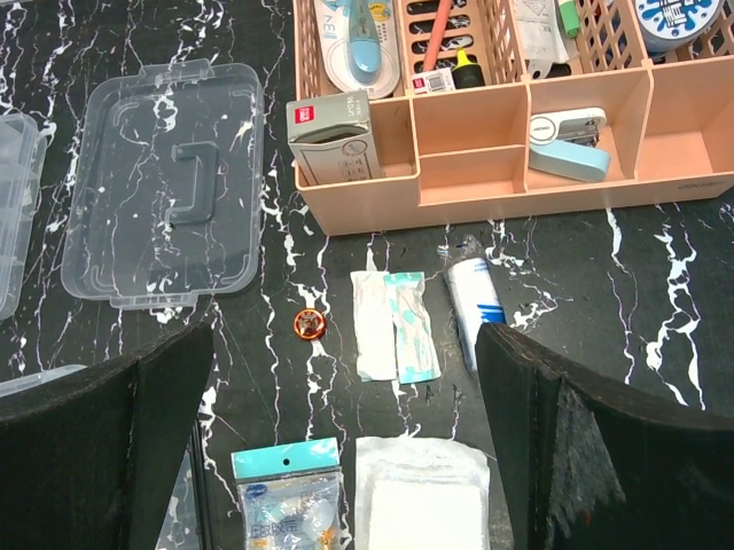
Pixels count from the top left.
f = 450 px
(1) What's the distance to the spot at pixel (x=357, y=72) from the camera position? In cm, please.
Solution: 39.8 cm
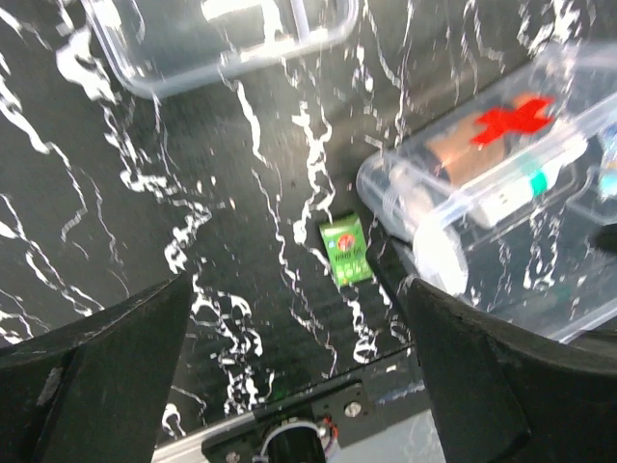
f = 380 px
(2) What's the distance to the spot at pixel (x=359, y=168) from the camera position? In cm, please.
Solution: 31.4 cm
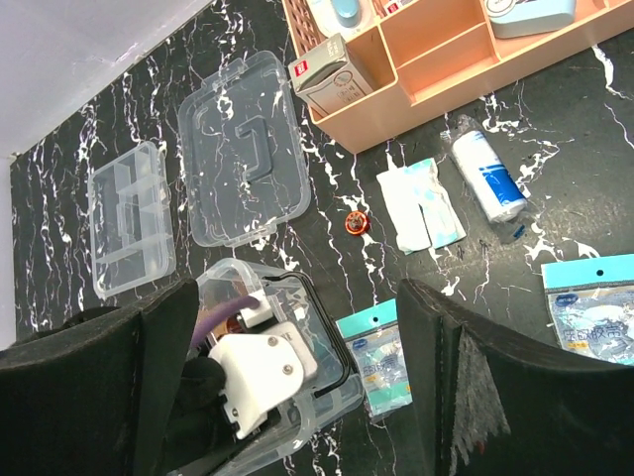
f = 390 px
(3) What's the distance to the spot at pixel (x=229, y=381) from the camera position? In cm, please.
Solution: 24.8 cm
